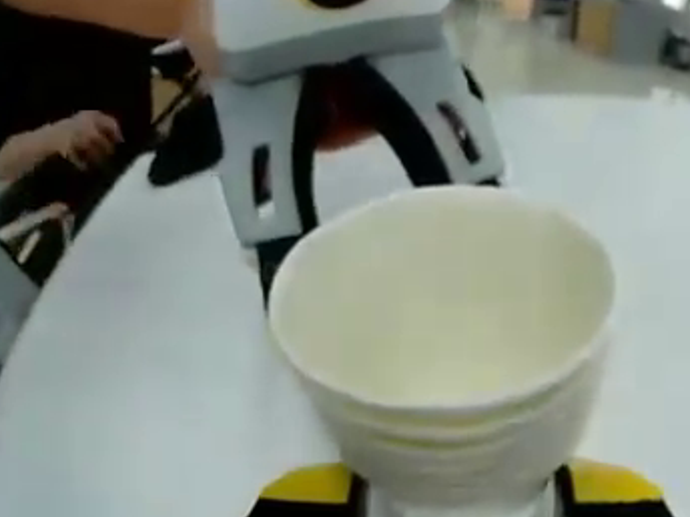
- the spot at <602, 117> z distance from camera (cm): 45.1
- farther of the spot at <602, 137> and the spot at <454, 377>: spot at <602, 137>
- viewer distance to the spot at <358, 39> (cm): 12.5
- distant one of the spot at <279, 239>, the spot at <684, 141>: spot at <684, 141>
- the spot at <145, 337> distance from the spot at <684, 141> (cm): 59.1
- measured depth of the spot at <145, 337> (cm): 26.4
